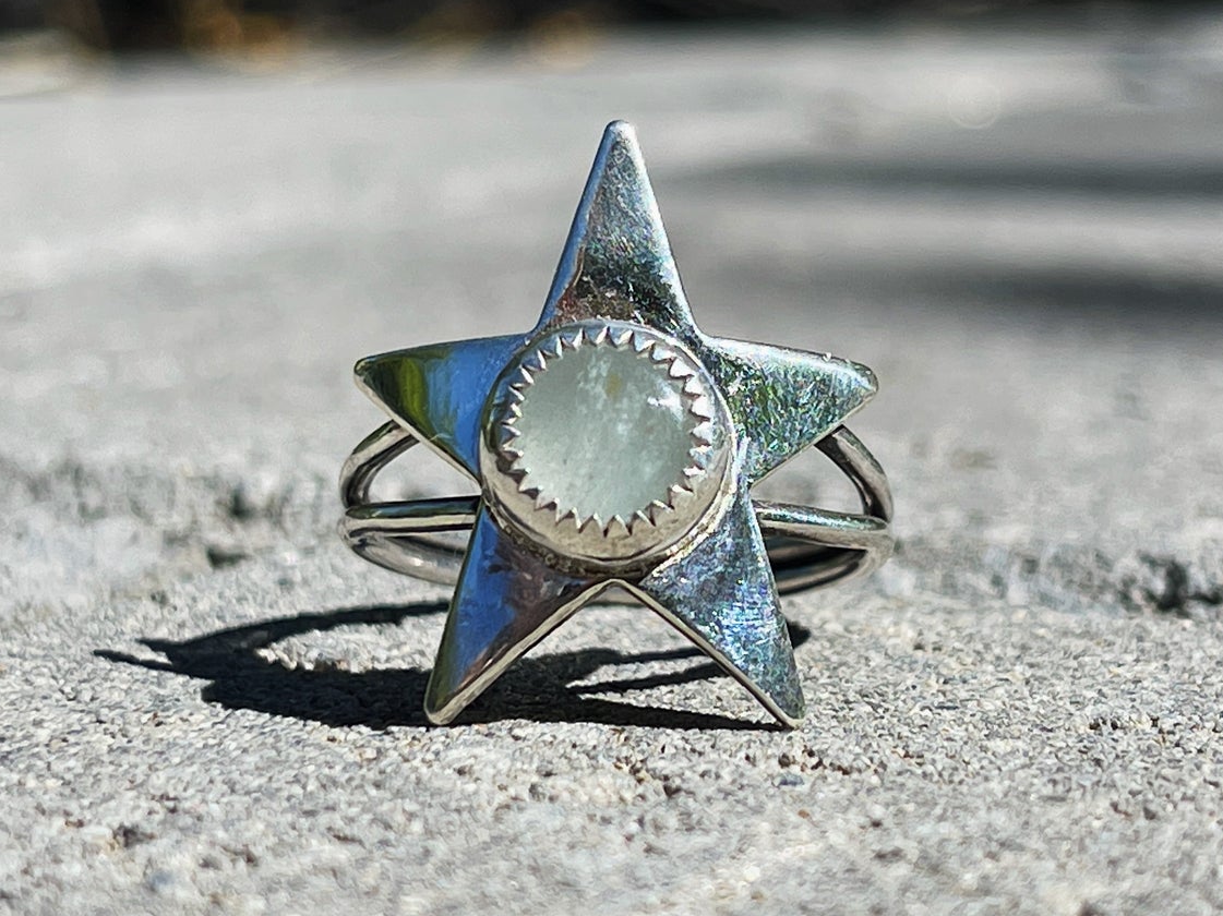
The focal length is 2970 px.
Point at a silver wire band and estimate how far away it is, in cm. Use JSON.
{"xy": [782, 527], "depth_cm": 11.7}
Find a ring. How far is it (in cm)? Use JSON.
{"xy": [613, 461], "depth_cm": 11.4}
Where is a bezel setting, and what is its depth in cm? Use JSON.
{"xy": [594, 525], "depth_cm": 11.4}
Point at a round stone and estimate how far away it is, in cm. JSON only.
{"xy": [604, 442], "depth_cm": 11.5}
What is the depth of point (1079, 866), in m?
0.10
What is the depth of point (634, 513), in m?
0.11
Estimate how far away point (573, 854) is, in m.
0.10
